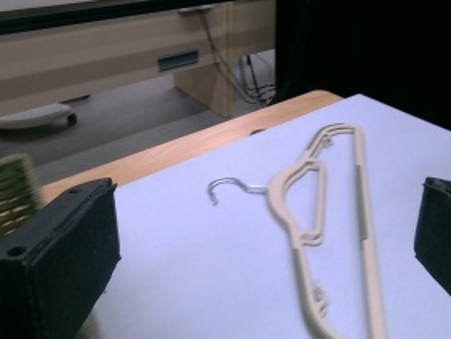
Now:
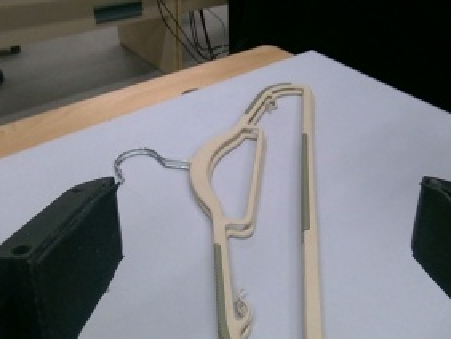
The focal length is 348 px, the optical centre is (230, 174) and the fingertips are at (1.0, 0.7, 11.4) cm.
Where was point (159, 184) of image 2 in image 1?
[244, 205]
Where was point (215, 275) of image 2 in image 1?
[295, 271]
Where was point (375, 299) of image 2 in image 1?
[424, 292]
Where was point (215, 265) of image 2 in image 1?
[295, 264]
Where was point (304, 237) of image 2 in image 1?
[364, 245]
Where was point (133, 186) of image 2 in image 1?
[224, 206]
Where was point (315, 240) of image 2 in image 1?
[373, 247]
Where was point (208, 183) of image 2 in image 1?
[283, 204]
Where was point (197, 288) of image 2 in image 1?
[282, 280]
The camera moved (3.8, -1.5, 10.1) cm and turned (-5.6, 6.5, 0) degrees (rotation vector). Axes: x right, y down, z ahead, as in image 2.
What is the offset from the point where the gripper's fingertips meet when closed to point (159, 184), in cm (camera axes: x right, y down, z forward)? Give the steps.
Match in image 1: (244, 205)
Lens distortion: small
Corrected for the turn = (244, 205) rotated by (5.6, -6.5, 0) degrees = (204, 171)
Shift in x = 204 - 159 = 45 px
Pixels from centre = 204 - 230 = -26 px
Depth = (focal length · move right - pixels from centre · move ahead) / shift = (348 · 3.8 - (-26) · 10.1) / 45 = (1322.4 - (-262.6)) / 45 = 1585 / 45 = 35.2 cm
Right of the camera = (x - centre x) · depth / focal length = (159 - 230) · 35.2 / 348 = -7.2 cm
Down from the camera = (y - centre y) · depth / focal length = (184 - 174) · 35.2 / 348 = 1.0 cm
Offset = (right, down, depth) - fingertips = (-7.2, 1.0, 35.2) - (1.0, 0.7, 11.4) = (-8.2, 0.3, 23.8) cm
Between the fingers? no
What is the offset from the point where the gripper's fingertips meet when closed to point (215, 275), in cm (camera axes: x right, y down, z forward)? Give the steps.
Match in image 1: (295, 271)
Lens distortion: small
Corrected for the turn = (295, 271) rotated by (5.6, -6.5, 0) degrees = (254, 234)
Shift in y = 234 - 275 = -41 px
Pixels from centre = 234 - 174 = 60 px
Depth = (focal length · move down - pixels from centre · move ahead) / shift = (348 · (-1.5) - 60 · 10.1) / (-41) = (-522 - 606) / (-41) = -1128 / (-41) = 27.5 cm
Right of the camera = (x - centre x) · depth / focal length = (215 - 230) · 27.5 / 348 = -1.2 cm
Down from the camera = (y - centre y) · depth / focal length = (275 - 174) · 27.5 / 348 = 8.0 cm
Offset = (right, down, depth) - fingertips = (-1.2, 8.0, 27.5) - (1.0, 0.7, 11.4) = (-2.2, 7.3, 16.1) cm
Between the fingers? no
